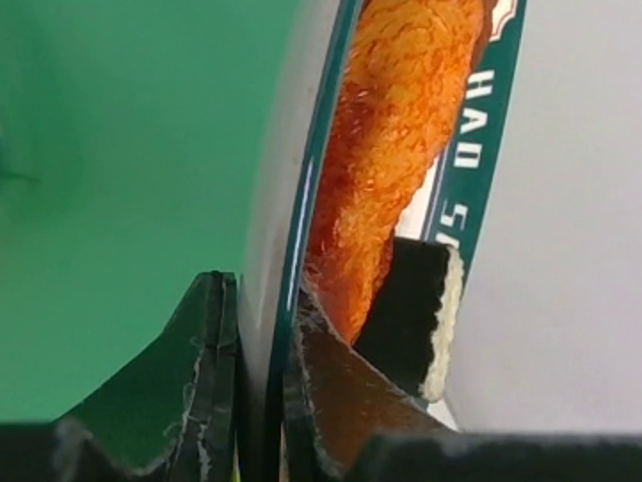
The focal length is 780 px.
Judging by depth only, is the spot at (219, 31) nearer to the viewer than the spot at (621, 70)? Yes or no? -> yes
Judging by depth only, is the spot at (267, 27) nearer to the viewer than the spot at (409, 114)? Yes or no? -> no
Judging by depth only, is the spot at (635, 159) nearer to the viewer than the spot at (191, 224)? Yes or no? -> no
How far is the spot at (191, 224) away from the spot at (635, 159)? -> They're about 41.0 cm apart.
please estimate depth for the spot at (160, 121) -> The spot at (160, 121) sits about 37.9 cm away.
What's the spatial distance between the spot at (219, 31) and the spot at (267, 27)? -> Straight line: 2.7 cm.
